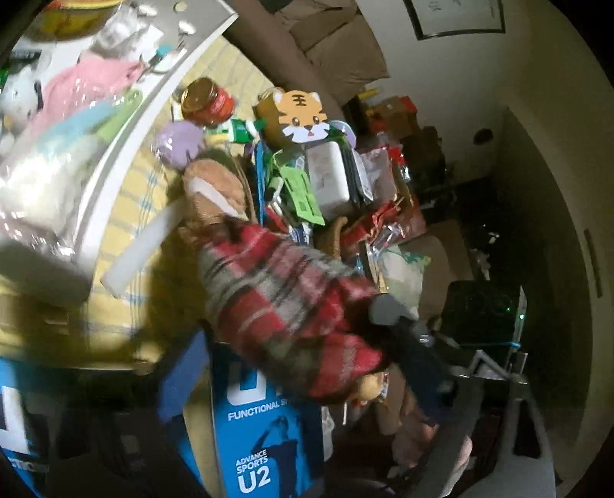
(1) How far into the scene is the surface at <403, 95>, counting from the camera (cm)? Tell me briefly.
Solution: 171.8 cm from the camera.
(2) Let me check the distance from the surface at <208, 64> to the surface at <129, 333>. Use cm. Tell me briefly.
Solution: About 41.4 cm apart.
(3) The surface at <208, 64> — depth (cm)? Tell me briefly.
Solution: Close to 28.4 cm.
